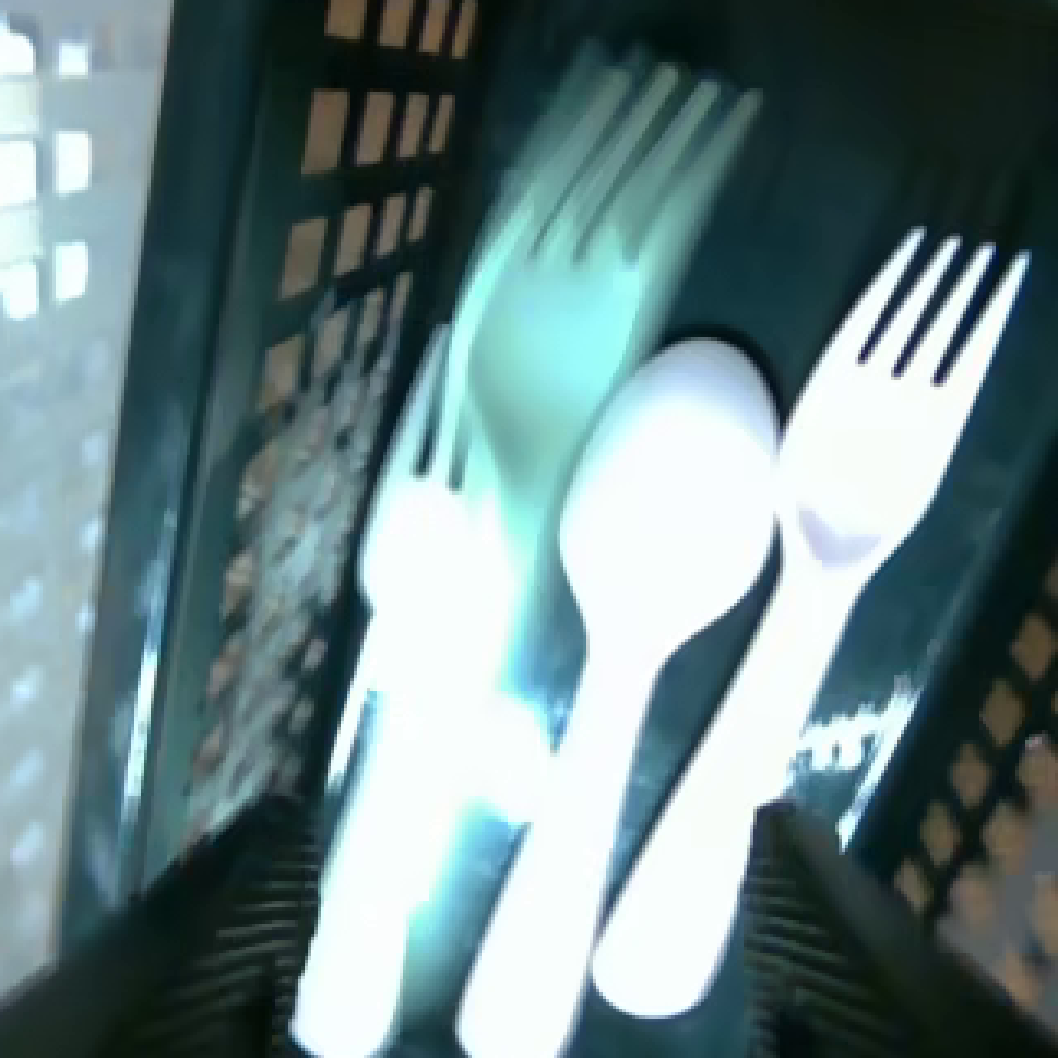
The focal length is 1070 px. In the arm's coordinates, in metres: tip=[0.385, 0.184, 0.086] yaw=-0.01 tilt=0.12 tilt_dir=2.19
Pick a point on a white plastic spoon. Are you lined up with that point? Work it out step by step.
White plastic spoon: at (669, 509)
Where the gripper would land: (564, 539)
Offset right in the picture ≈ 0.017 m
Offset up in the picture ≈ 0.005 m
Picture right, in the arm's axes = (cos(yaw), sin(yaw)) = (cos(-0.01), sin(-0.01)) = (1.000, -0.010)
Picture up, in the arm's axes = (-sin(yaw), cos(yaw)) = (0.010, 1.000)
Move = offset right × picture right + offset up × picture up = 0.017 × (1.000, -0.010) + 0.005 × (0.010, 1.000) = (0.017, 0.005) m
Goal = tip + move = (0.385, 0.184) + (0.017, 0.005) = (0.402, 0.189) m
Distance to move = √(0.017² + 0.005²) = 0.018 m
Lined up (within 0.02 m)? 0.018 < 0.02, so yes
